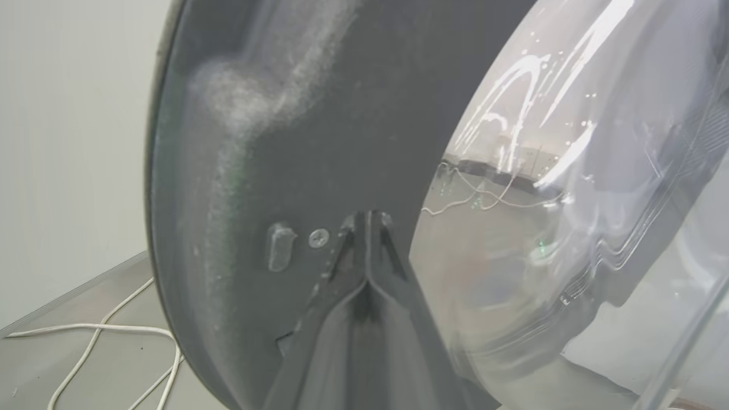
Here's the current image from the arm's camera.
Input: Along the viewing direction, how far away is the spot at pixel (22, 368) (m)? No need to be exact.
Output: 0.72m
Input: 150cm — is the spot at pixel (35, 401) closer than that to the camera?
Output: Yes
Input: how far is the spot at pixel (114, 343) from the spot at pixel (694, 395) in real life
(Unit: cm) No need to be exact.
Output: 99cm
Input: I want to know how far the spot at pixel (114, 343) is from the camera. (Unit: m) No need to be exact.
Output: 0.76m
